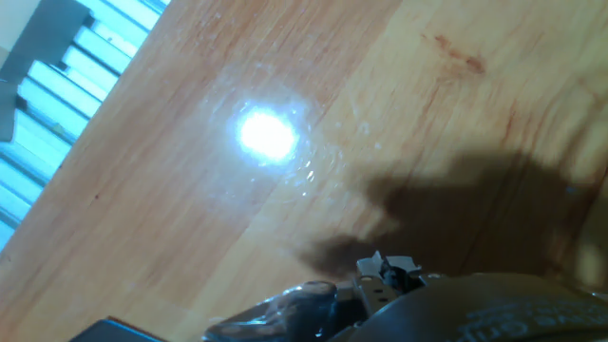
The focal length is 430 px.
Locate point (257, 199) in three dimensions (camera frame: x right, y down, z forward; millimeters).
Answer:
(-46, 23, 376)

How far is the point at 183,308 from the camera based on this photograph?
37.9 cm

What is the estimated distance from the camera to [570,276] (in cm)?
37.7

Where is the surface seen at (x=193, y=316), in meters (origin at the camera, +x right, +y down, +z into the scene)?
(-0.103, 0.125, 0.379)

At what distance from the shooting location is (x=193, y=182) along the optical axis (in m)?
0.376

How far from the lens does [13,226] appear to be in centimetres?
37.9

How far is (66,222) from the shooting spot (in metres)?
0.377

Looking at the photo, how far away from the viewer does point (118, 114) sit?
375mm

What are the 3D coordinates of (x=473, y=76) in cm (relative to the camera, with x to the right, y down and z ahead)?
(14.1, -8.4, 37.3)

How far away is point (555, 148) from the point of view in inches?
14.74

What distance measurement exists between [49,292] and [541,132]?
45.2cm

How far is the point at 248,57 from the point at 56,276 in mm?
255

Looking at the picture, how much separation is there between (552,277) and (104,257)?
39.2cm

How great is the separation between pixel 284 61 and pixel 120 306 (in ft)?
0.847

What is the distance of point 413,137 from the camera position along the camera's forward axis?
0.375 m

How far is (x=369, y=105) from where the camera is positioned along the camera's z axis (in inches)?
14.73

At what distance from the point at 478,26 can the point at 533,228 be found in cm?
18.2

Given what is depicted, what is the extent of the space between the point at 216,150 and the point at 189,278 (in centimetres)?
11.5
